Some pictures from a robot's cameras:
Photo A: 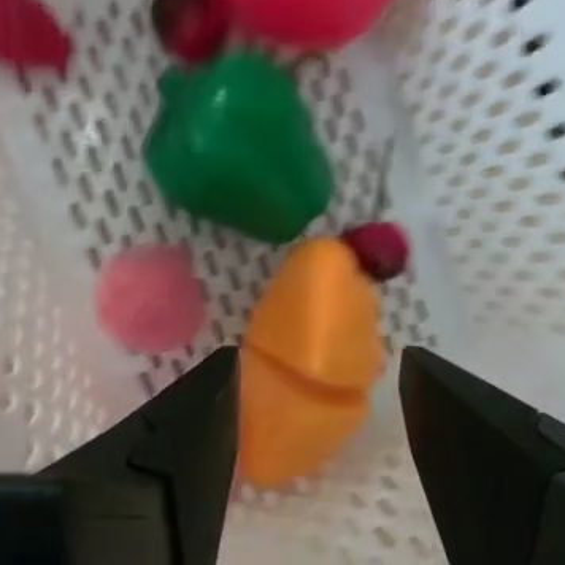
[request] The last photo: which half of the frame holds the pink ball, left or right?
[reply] left
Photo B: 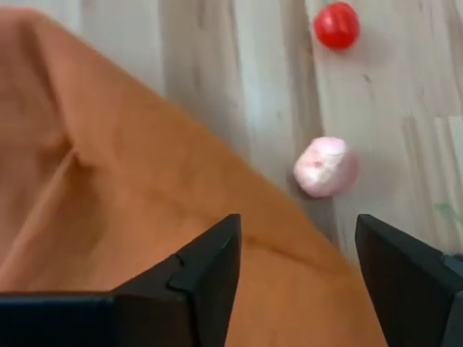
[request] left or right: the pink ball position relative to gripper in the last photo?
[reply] right
